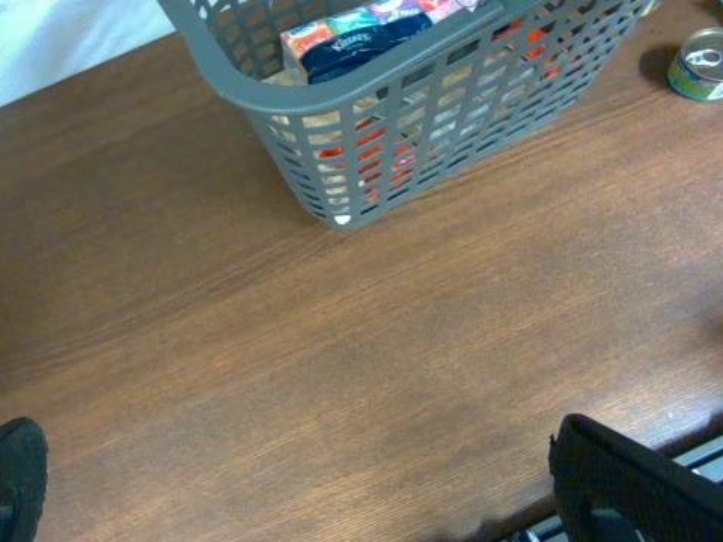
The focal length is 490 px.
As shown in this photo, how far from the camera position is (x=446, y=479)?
0.46 m

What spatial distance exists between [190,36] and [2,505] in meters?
0.29

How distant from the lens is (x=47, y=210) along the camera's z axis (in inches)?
22.99

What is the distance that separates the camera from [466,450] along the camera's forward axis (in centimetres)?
46.6

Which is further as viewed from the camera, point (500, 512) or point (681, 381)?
point (681, 381)

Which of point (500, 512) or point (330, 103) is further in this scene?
point (500, 512)

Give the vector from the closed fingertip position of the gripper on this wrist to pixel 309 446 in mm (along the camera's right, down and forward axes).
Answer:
(-41, 137, 377)

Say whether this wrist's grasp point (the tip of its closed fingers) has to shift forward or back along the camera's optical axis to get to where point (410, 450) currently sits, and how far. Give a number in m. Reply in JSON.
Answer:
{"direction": "forward", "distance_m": 0.373}

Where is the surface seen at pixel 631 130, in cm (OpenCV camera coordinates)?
(30.7, -16.1, 58.5)

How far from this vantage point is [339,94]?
0.927ft

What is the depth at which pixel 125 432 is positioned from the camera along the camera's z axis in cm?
48.1

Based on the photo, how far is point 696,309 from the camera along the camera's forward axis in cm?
50.8

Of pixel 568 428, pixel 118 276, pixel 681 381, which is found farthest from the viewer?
pixel 118 276

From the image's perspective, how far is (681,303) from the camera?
1.674ft

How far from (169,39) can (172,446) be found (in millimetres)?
556

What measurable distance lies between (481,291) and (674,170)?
0.26m

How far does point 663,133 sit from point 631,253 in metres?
0.16

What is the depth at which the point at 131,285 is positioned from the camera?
541 mm

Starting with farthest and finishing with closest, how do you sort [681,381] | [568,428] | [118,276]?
[118,276] → [681,381] → [568,428]

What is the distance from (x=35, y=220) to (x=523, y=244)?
0.59 metres

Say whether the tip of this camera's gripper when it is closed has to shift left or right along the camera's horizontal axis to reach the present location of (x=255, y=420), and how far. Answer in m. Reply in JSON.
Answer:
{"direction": "left", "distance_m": 0.097}

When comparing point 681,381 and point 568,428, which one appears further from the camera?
point 681,381

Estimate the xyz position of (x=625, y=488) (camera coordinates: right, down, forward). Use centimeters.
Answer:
(4.0, 3.3, 7.8)

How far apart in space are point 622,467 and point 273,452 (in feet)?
1.44

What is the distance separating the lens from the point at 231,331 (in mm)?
516

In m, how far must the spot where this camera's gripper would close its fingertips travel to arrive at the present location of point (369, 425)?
0.40

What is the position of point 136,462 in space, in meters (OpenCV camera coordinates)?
(-0.226, 0.193, 0.470)
